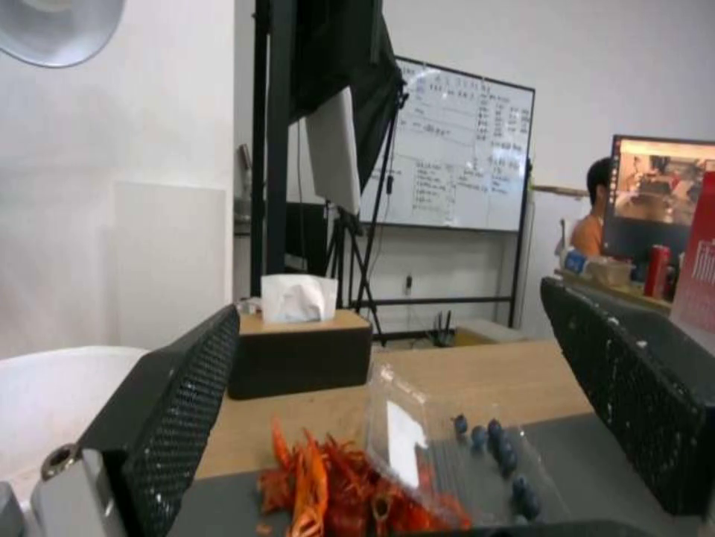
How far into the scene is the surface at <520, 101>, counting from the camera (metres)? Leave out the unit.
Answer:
2.842
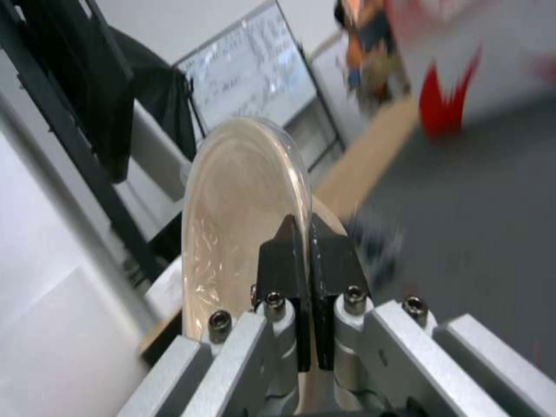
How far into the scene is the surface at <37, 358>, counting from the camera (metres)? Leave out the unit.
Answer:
0.455
